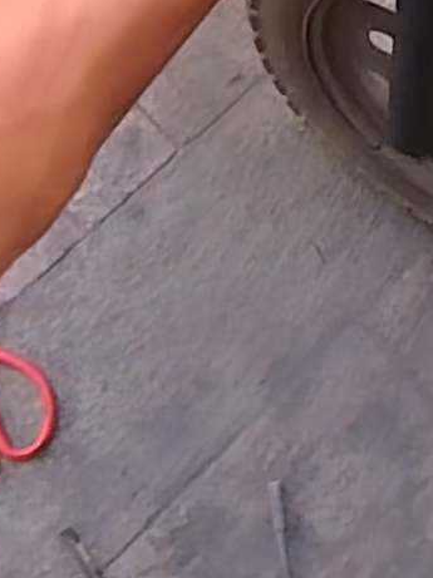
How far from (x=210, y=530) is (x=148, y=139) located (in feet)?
1.035

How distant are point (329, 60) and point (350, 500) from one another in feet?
1.121

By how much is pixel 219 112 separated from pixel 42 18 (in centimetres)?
41.3

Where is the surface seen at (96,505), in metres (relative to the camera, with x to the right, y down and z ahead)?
(-0.092, 0.167, 0.691)

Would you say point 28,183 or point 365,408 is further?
point 365,408

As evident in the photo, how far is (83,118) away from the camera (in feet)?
1.109

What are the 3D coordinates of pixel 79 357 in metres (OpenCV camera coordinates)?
(-0.107, 0.054, 0.701)

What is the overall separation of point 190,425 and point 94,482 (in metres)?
0.085

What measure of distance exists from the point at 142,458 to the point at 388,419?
19.9 centimetres

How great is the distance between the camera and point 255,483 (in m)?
0.698

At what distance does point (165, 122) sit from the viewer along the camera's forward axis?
0.722 meters

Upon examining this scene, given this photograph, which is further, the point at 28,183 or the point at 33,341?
the point at 33,341

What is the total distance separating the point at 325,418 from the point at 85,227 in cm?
24.5

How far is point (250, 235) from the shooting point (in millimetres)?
715

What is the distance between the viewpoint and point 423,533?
70.1 centimetres

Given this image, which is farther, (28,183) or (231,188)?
(231,188)

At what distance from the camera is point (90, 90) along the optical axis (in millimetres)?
335

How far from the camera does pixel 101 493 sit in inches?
27.25

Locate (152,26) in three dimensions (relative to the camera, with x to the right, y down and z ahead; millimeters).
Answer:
(-25, -102, 344)

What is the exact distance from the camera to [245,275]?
0.712 m

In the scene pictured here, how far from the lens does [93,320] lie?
704 millimetres
